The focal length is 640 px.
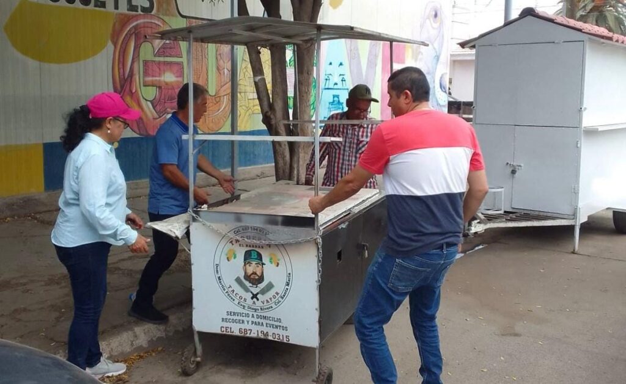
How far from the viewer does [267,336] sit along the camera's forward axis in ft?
13.5

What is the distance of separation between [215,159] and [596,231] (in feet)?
19.9

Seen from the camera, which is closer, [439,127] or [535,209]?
[439,127]

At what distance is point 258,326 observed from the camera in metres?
4.11

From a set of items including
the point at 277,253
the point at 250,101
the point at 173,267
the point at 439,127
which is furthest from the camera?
the point at 250,101

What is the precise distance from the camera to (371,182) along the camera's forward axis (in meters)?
5.73

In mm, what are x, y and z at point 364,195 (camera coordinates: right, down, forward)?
(412, 25, 5152)

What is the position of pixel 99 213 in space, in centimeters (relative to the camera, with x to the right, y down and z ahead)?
(-120, 12, 359)

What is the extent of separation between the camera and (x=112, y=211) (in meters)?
3.81

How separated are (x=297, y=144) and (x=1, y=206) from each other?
4.14 metres

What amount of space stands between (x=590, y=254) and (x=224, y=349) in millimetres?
4896

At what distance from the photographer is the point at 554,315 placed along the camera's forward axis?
565 centimetres

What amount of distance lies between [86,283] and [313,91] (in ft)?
30.9

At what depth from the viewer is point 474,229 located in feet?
24.0

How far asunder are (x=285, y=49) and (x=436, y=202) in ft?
10.1

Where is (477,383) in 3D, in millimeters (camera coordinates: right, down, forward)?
(1104, 1292, 4293)

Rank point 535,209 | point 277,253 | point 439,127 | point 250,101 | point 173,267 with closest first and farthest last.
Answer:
1. point 439,127
2. point 277,253
3. point 173,267
4. point 535,209
5. point 250,101

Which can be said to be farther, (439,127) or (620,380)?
(620,380)

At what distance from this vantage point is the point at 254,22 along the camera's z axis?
385 cm

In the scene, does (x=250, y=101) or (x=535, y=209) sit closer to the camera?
(x=535, y=209)

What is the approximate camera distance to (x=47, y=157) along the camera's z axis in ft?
27.7

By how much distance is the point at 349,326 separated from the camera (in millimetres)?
5305

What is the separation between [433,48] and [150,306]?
14.9m
